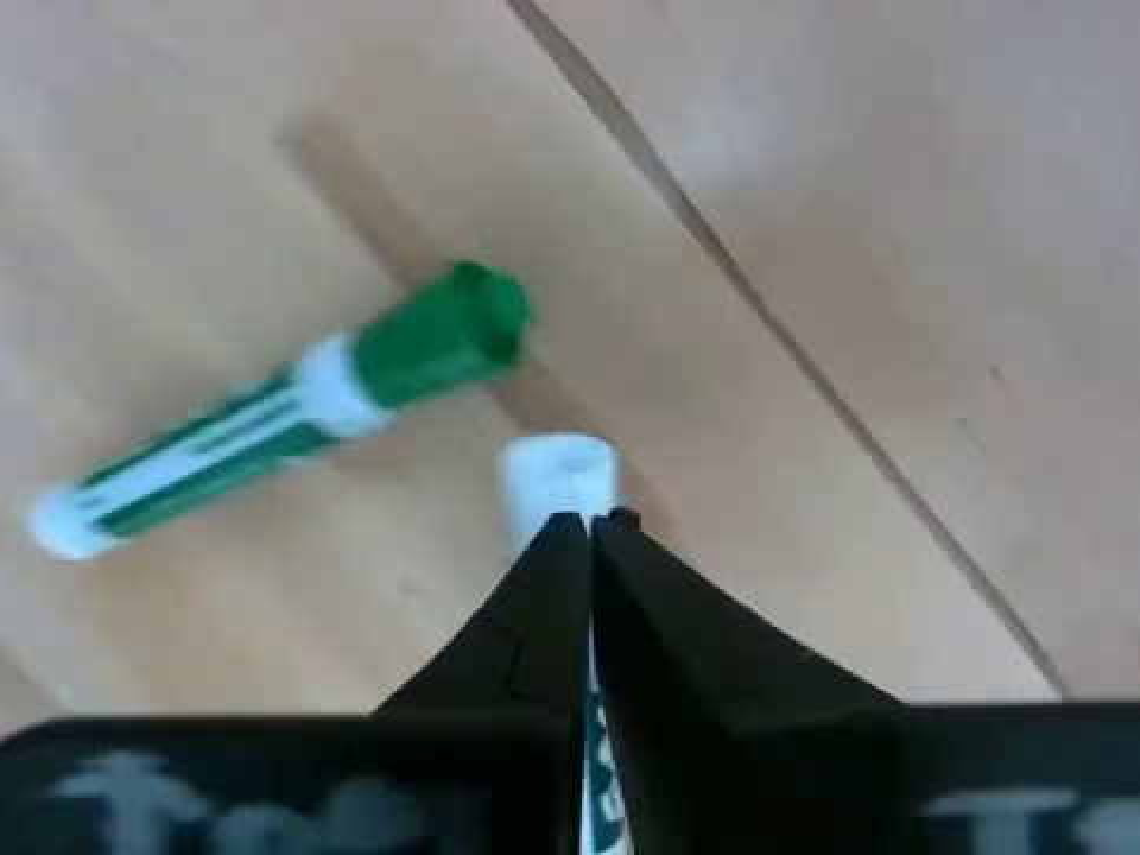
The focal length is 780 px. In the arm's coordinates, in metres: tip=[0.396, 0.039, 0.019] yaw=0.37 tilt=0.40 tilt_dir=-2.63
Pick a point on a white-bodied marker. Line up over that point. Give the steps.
White-bodied marker: at (554, 476)
Where the gripper would land: (646, 476)
Gap right in the picture ~ -0.014 m
Gap up in the picture ~ 0.001 m
Picture right, in the arm's axes = (cos(yaw), sin(yaw)) = (cos(0.37), sin(0.37)) = (0.932, 0.362)
Picture up, in the arm's axes = (-sin(yaw), cos(yaw)) = (-0.362, 0.932)
Move = gap right * picture right + gap up * picture up = -0.014 * (0.932, 0.362) + 0.001 * (-0.362, 0.932) = (-0.013, -0.004) m
Goal = tip + move = (0.396, 0.039) + (-0.013, -0.004) = (0.383, 0.035) m
Length of the move = sqrt((-0.013)**2 + (-0.004)**2) = 0.014 m
Lined up before moving (within 0.02 m)? 0.014 < 0.02, so yes
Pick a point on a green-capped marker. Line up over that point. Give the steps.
Green-capped marker: at (283, 416)
Where the gripper would land: (646, 476)
Gap right in the picture ~ -0.058 m
Gap up in the picture ~ 0.008 m
Picture right, in the arm's axes = (cos(yaw), sin(yaw)) = (cos(0.37), sin(0.37)) = (0.932, 0.362)
Picture up, in the arm's axes = (-sin(yaw), cos(yaw)) = (-0.362, 0.932)
Move = gap right * picture right + gap up * picture up = -0.058 * (0.932, 0.362) + 0.008 * (-0.362, 0.932) = (-0.057, -0.014) m
Goal = tip + move = (0.396, 0.039) + (-0.057, -0.014) = (0.339, 0.025) m
Length of the move = sqrt((-0.057)**2 + (-0.014)**2) = 0.059 m
Lined up before moving (within 0.02 m)? 0.059 >= 0.02, so no
